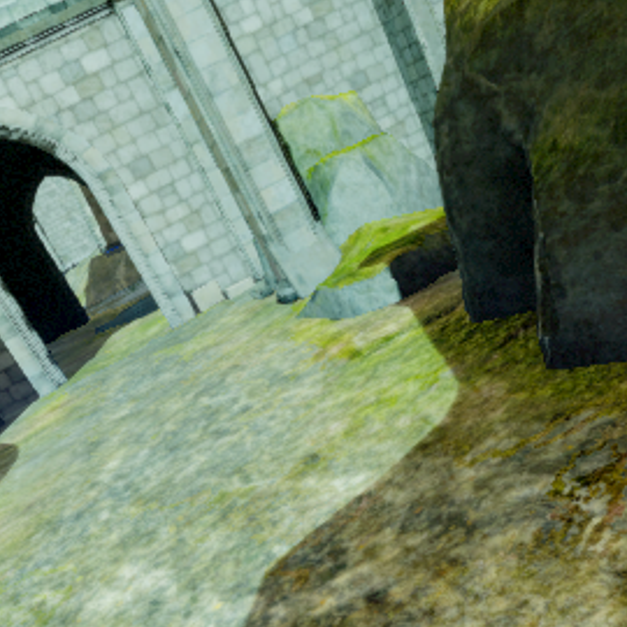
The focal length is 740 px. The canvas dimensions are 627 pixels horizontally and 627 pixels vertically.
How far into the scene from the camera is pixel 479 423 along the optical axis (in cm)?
492

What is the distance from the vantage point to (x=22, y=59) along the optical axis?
47.5ft

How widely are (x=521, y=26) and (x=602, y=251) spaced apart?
195 cm

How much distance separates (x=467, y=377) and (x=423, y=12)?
478 inches

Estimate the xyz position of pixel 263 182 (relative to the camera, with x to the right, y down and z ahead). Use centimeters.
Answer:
(-71, -186, 1146)

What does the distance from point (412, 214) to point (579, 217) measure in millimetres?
6584

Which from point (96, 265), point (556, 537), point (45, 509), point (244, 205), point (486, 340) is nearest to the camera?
point (556, 537)

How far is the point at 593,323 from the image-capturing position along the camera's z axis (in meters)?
4.89

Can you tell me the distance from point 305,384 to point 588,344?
10.8 ft

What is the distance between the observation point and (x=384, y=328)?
809 cm

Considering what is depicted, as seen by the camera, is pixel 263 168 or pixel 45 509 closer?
pixel 45 509

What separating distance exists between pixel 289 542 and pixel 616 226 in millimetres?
2850

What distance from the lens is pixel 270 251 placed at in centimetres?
1177

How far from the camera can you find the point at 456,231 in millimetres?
6766

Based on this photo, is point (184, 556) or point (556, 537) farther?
point (184, 556)

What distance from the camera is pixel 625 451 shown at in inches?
150

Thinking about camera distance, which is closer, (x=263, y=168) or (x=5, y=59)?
(x=263, y=168)

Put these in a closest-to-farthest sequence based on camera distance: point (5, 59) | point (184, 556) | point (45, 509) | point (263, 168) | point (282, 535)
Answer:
1. point (282, 535)
2. point (184, 556)
3. point (45, 509)
4. point (263, 168)
5. point (5, 59)

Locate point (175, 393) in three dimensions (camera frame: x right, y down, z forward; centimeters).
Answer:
(-181, 112, 987)

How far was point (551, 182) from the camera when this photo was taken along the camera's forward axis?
5012 mm

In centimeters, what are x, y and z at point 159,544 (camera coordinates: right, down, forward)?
(-117, 179, 554)

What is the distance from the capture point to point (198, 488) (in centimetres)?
625

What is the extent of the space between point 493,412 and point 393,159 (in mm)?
8189
